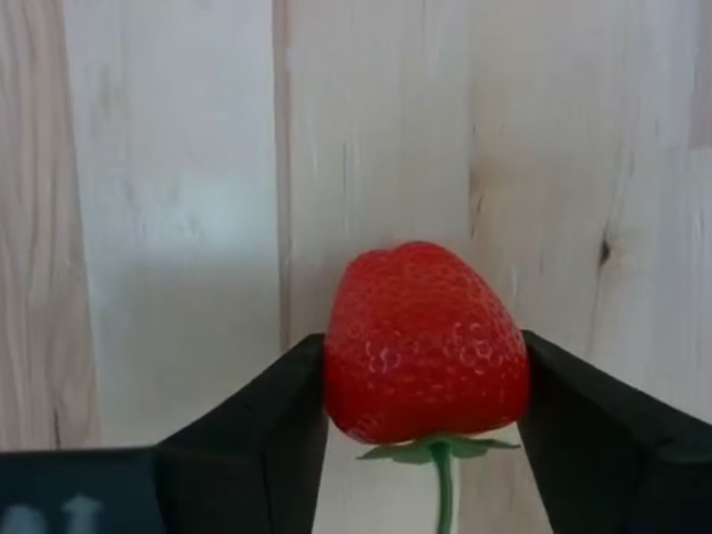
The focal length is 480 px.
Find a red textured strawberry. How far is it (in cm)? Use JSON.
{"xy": [423, 346], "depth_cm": 8.7}
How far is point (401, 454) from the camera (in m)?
0.090
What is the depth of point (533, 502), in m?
0.123
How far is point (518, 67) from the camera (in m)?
0.107
